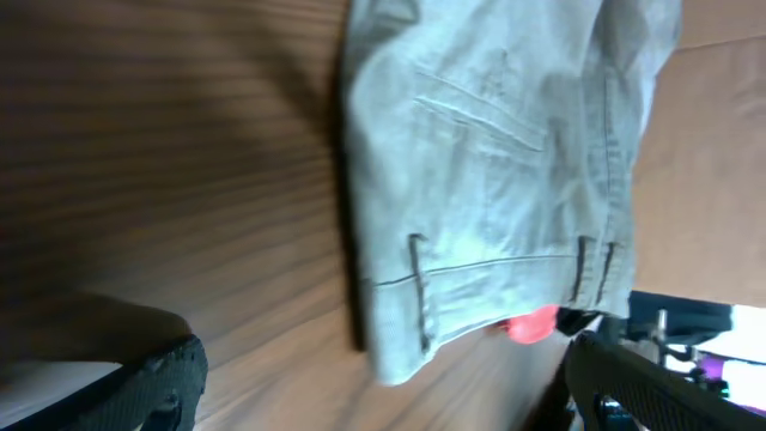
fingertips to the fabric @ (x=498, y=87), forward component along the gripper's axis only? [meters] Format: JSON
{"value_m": 0.143}
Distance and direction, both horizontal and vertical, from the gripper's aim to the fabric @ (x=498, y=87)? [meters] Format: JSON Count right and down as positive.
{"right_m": 0.060, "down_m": -0.043}
